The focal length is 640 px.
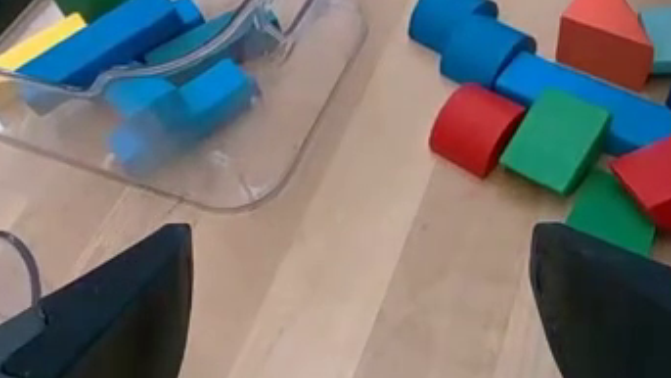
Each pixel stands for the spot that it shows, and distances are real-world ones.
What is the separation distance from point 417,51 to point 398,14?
3.2 cm

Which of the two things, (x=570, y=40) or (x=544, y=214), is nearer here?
(x=544, y=214)

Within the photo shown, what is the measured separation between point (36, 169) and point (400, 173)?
187mm

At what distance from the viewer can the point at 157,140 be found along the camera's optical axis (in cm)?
29.7

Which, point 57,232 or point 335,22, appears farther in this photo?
point 335,22

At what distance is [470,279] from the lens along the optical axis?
0.825 ft

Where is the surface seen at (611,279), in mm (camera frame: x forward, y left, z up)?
(84, -35, -11)

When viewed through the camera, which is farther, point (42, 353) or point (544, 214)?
point (544, 214)

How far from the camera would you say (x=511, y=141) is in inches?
10.28

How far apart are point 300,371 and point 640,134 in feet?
0.529

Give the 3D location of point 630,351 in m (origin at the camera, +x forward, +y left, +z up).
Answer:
(0.081, -0.036, -0.020)

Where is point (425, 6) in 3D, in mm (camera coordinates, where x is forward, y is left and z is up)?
(316, -45, 91)

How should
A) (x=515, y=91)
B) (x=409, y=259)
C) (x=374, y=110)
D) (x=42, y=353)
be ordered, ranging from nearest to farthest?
(x=42, y=353) < (x=409, y=259) < (x=515, y=91) < (x=374, y=110)

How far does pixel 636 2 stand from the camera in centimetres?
31.9

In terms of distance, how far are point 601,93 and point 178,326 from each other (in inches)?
8.88

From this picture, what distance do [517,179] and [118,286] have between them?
22.1 cm

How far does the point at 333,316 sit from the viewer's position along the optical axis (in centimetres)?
25.1

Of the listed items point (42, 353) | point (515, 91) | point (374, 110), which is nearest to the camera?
point (42, 353)

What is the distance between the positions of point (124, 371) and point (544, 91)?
229mm

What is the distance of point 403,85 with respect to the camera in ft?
1.028

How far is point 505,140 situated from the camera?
0.272 metres

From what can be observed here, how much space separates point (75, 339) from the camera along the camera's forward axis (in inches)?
2.62

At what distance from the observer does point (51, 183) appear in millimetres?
312
